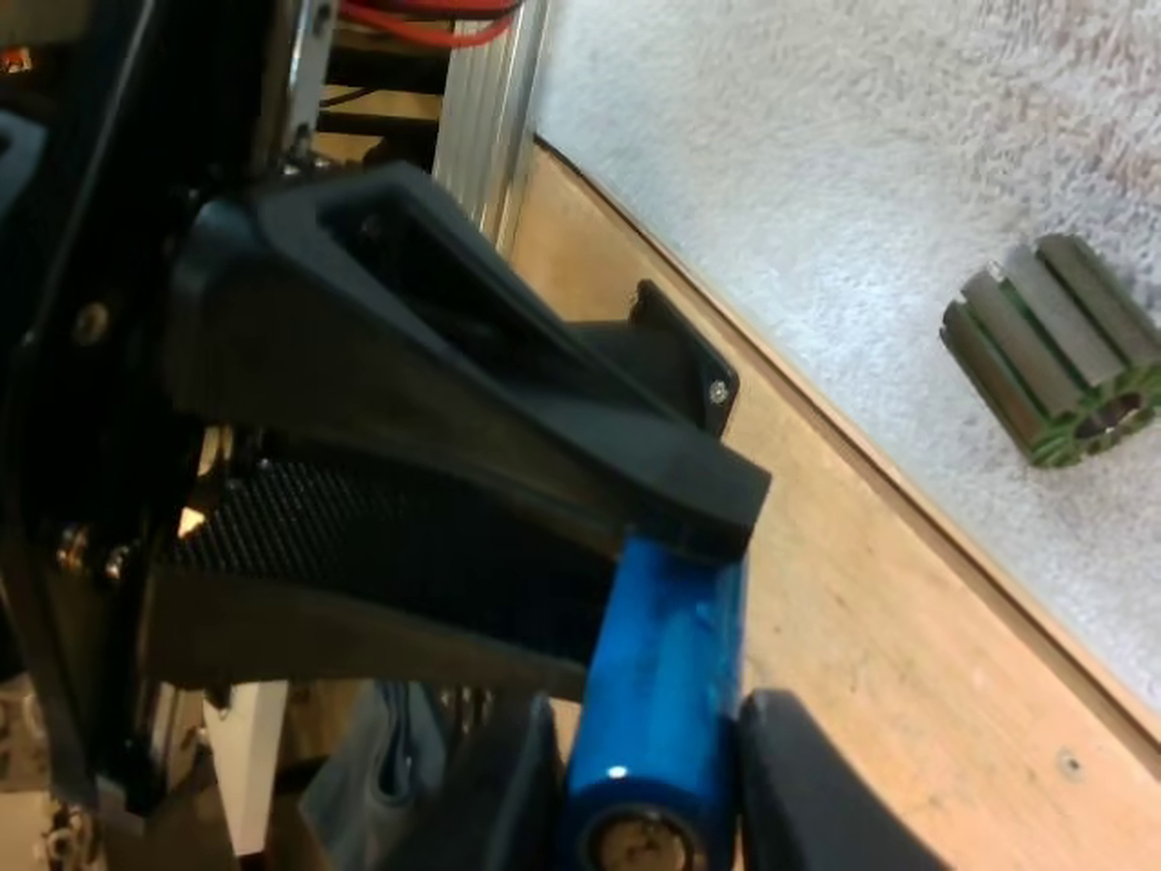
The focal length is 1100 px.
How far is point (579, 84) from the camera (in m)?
0.502
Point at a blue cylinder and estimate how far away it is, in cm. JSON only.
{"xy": [650, 766], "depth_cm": 9.3}
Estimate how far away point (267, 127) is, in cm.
14.4
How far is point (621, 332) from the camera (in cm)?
42.8
